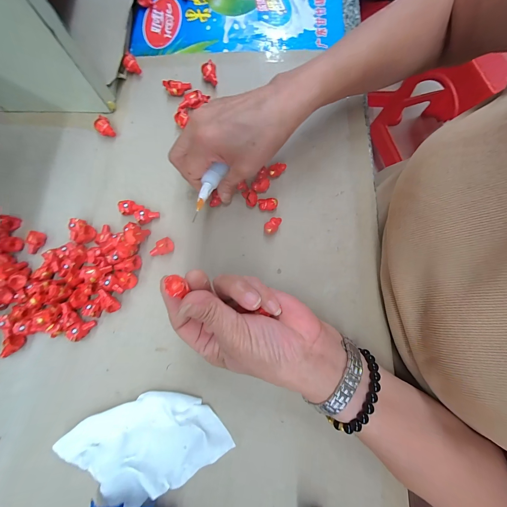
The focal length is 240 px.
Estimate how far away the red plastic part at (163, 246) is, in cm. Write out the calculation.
Endpoints: (149, 252), (173, 242)
Physical size ≈ 2.8 cm
Apparent size = √((173 - 149)² + (252 - 242)²) = 26 px
Depth = focal length · physical size / apparent size = 240 · 2.8 / 26 = 25.8 cm
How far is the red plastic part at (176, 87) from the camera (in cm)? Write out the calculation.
Endpoints: (162, 84), (191, 88)
Physical size ≈ 3.8 cm
Apparent size = √((191 - 162)² + (88 - 84)²) = 29 px
Depth = focal length · physical size / apparent size = 240 · 3.8 / 29 = 31.4 cm
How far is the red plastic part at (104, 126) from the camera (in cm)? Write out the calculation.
Endpoints: (96, 119), (114, 137)
Physical size ≈ 3.2 cm
Apparent size = √((114 - 96)² + (137 - 119)²) = 25 px
Depth = focal length · physical size / apparent size = 240 · 3.2 / 25 = 30.7 cm
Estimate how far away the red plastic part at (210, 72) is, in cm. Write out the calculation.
Endpoints: (210, 59), (213, 87)
Physical size ≈ 3.5 cm
Apparent size = √((213 - 210)² + (87 - 59)²) = 28 px
Depth = focal length · physical size / apparent size = 240 · 3.5 / 28 = 30.0 cm
